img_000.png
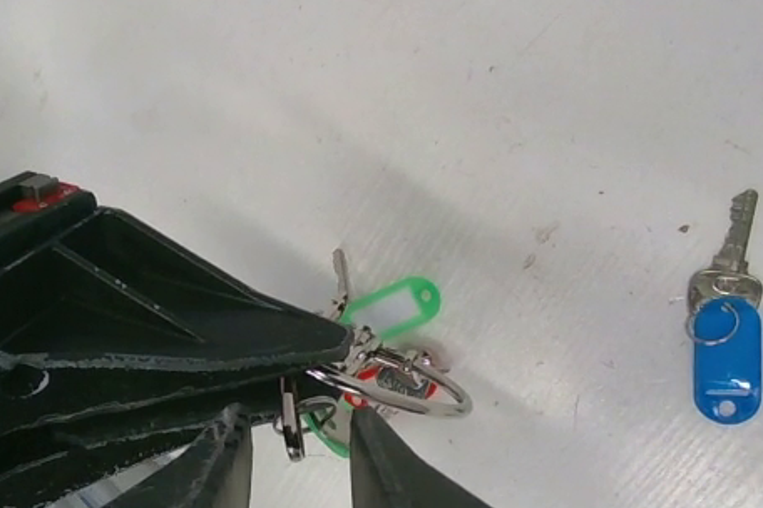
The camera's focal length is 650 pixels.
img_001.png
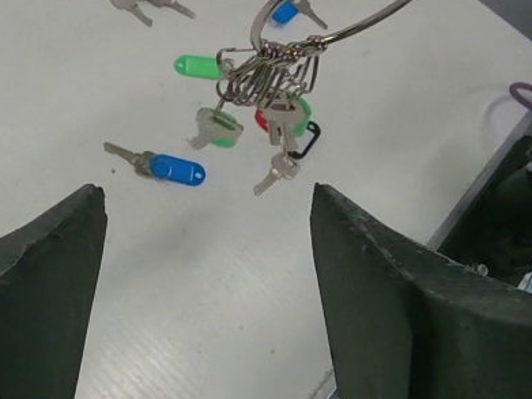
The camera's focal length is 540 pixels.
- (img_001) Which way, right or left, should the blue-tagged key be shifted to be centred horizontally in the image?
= right
